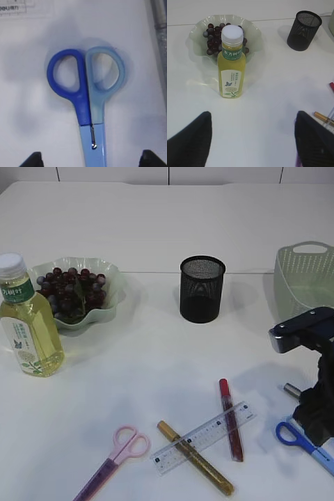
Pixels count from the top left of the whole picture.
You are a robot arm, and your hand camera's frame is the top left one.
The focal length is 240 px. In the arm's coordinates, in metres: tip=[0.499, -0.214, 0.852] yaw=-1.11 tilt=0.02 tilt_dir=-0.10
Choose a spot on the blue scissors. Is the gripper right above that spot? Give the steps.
Blue scissors: at (89, 117)
Where the gripper would land: (88, 113)
Offset right in the image ≈ 0.001 m
Offset up in the image ≈ -0.003 m
Image right, in the arm's axes = (cos(yaw), sin(yaw)) = (cos(-1.11), sin(-1.11)) = (0.445, -0.896)
Image up, in the arm's axes = (-sin(yaw), cos(yaw)) = (0.896, 0.445)
Move = offset right * image right + offset up * image up = 0.001 * (0.445, -0.896) + (-0.003) * (0.896, 0.445) = (-0.002, -0.002) m
Target = tip + move = (0.499, -0.214) + (-0.002, -0.002) = (0.497, -0.216) m
Length of the move = sqrt((-0.002)^2 + (-0.002)^2) = 0.003 m
Lined up (within 0.02 m)? 0.003 < 0.02, so yes
